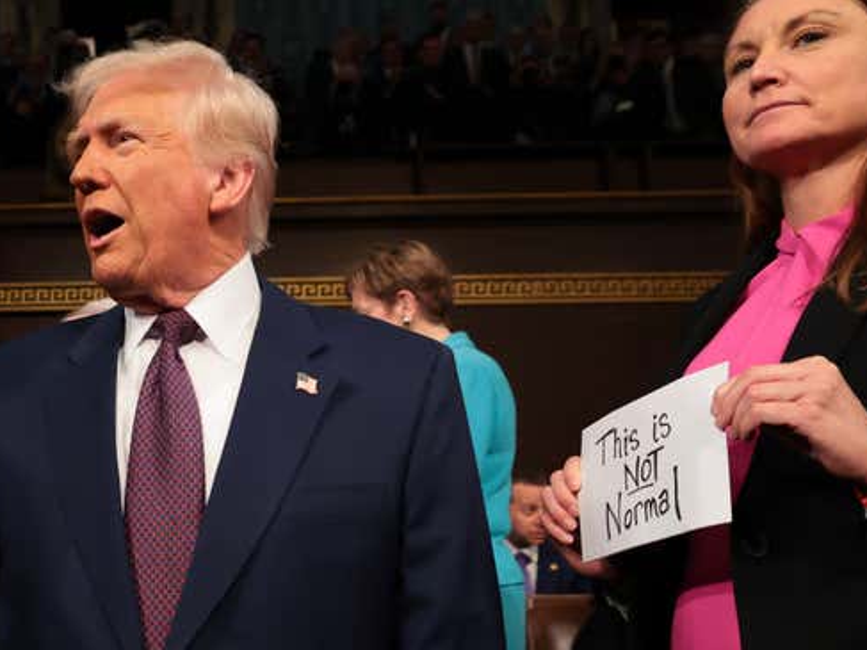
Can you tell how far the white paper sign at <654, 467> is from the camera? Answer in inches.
Around 67.1 in.
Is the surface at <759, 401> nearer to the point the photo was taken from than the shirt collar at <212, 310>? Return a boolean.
true
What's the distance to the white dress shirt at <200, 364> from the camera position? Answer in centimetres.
Close to 194.1 cm.
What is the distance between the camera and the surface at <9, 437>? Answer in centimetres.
Somewhere near 190.4 cm.
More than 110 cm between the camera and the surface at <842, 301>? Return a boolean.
true
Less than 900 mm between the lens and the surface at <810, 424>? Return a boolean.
false
